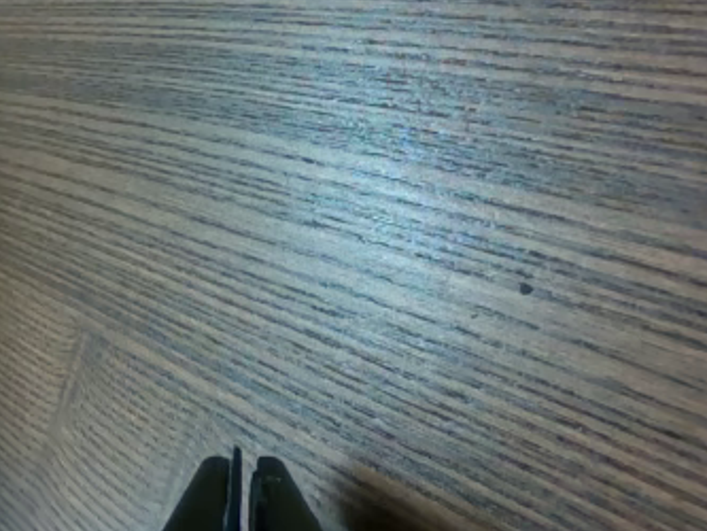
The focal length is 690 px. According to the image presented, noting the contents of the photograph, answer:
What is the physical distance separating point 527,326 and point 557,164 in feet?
0.07

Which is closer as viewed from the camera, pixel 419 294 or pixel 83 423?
pixel 419 294

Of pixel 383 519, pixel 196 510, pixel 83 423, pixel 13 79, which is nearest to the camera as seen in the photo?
pixel 196 510

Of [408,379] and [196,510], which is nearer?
[196,510]

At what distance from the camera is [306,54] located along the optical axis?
0.12 meters

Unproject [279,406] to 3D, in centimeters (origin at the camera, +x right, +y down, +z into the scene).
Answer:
(-1.2, 2.2, 11.0)

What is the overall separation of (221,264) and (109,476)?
0.157ft

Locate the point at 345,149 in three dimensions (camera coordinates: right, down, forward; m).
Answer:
(-0.002, -0.018, 0.109)

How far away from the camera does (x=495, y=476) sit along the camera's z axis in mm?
92

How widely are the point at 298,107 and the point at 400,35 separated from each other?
0.067ft

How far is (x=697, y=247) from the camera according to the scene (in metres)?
0.08

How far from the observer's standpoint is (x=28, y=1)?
0.16m

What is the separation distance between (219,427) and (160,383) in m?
0.02

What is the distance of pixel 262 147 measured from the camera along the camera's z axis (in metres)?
0.12

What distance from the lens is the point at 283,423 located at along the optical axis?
0.11 meters

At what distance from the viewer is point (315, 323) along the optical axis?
10.9 cm

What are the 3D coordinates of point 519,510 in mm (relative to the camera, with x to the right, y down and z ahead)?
(20, 30, 90)

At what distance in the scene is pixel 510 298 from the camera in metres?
0.09

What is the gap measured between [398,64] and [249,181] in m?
0.03

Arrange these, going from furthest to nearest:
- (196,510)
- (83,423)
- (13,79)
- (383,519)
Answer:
(13,79) → (83,423) → (383,519) → (196,510)

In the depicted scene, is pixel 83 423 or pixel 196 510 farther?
pixel 83 423

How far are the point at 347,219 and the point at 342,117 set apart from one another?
0.02 meters

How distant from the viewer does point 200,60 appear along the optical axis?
128mm
